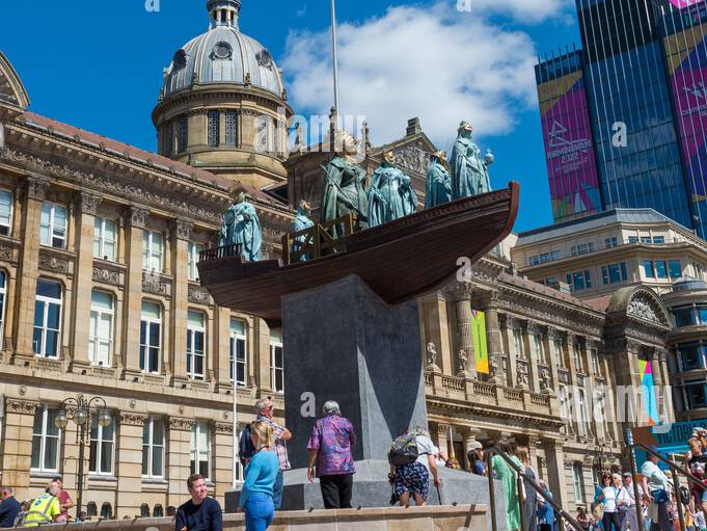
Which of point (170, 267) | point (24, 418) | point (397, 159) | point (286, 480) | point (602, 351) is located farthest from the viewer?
point (602, 351)

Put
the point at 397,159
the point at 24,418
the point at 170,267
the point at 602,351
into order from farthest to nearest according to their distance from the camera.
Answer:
1. the point at 602,351
2. the point at 397,159
3. the point at 170,267
4. the point at 24,418

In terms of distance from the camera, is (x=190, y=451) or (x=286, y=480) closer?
(x=286, y=480)

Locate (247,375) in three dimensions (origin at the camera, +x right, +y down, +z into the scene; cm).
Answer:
(-534, 548, 4648)

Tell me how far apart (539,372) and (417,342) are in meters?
51.7

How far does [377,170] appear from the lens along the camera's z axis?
18.9 meters

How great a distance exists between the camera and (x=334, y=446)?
42.5ft

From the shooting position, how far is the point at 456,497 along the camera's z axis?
636 inches

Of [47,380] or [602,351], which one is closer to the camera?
[47,380]

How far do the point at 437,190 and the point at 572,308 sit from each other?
5676 centimetres

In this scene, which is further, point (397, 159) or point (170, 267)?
point (397, 159)

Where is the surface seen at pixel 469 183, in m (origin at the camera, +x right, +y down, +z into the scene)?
(2.18, -1.55, 17.27)

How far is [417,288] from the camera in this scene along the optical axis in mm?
17688

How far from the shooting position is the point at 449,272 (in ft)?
57.1

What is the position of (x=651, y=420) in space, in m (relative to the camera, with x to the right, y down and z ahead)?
(23.95, 12.33, 76.60)

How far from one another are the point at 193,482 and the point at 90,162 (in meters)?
33.5

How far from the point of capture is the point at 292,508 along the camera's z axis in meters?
15.1

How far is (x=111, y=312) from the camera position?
4169cm

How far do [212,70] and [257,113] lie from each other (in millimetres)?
5266

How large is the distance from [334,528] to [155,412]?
1184 inches

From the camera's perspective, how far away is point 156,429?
41.5m

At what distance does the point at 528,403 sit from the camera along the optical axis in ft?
200

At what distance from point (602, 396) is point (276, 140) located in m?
32.4
